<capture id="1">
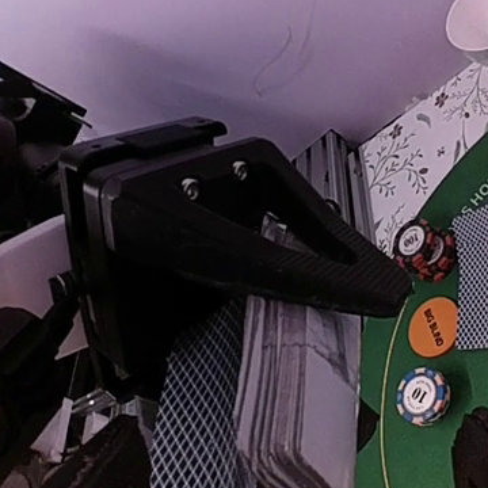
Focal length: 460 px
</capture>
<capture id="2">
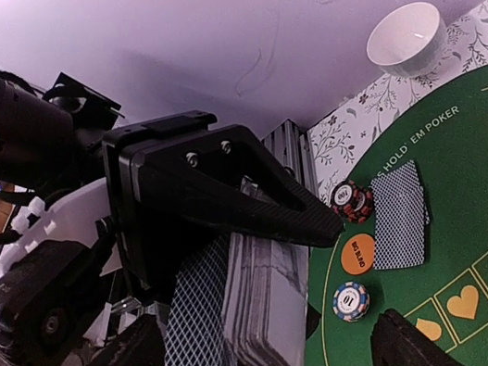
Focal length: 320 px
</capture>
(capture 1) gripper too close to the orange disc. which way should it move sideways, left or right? left
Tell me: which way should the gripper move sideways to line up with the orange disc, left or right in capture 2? right
